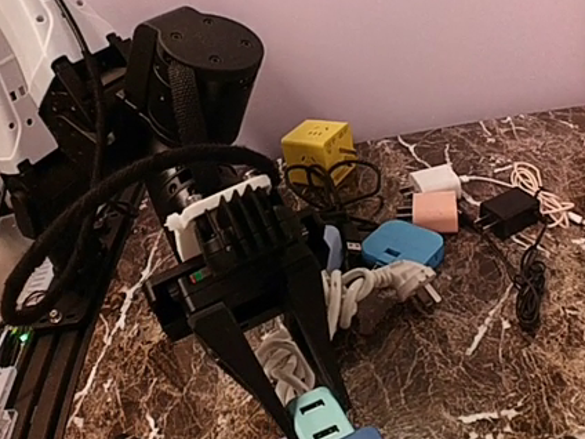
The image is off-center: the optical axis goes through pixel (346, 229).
Input: camera frame is x right, y down, z forward. where is the plug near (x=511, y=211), in centimetres?
Output: 15.1, -1.7, 41.4
Input: x, y, z in centimetres of the yellow cube adapter relative to the camera (x right, y down, z forward)?
Output: -3.0, -9.5, 50.8
